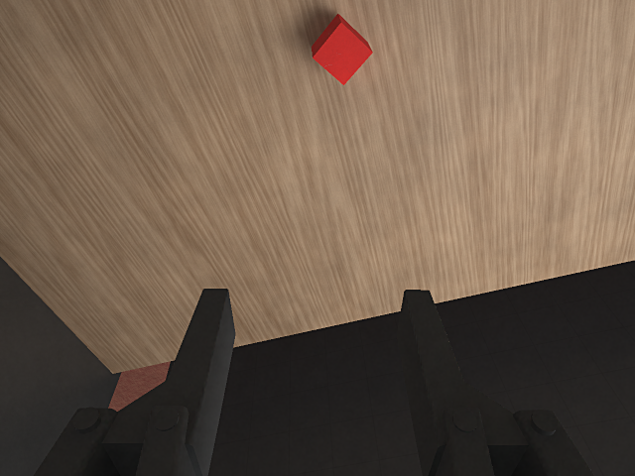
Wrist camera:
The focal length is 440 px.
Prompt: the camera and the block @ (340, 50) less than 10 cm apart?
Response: Nope

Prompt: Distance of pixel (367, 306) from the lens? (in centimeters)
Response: 44.0 cm

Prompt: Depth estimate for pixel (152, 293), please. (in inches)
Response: 16.4 in

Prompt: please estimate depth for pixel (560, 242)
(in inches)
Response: 15.7 in

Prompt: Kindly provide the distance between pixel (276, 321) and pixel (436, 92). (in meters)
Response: 0.266 m

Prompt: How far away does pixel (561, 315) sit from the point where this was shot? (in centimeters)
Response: 53.1 cm

